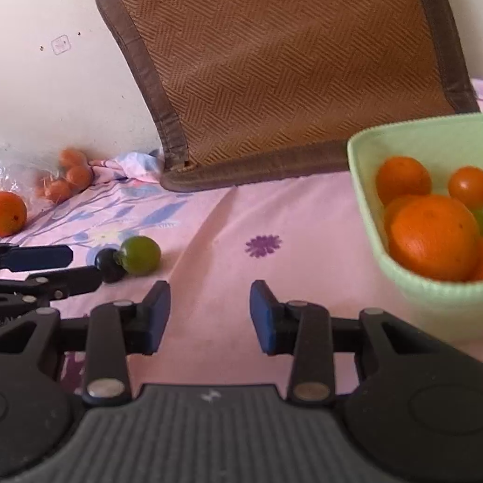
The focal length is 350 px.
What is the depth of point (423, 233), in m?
0.113
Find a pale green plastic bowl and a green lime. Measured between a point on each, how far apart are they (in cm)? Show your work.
Pale green plastic bowl: at (453, 312), depth ≈ 9.8 cm
Green lime: at (140, 255), depth ≈ 23.8 cm
Difference in the image plane ≈ 13.5 cm
Depth difference = 23.8 − 9.8 = 14.0 cm
Straight-line distance = √(difference in the image plane² + depth difference²) = √(13.5² + 14.0²) = 19.4 cm
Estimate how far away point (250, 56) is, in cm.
35.6
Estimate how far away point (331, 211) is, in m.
0.245
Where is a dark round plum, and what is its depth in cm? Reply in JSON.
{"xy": [106, 261], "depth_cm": 24.5}
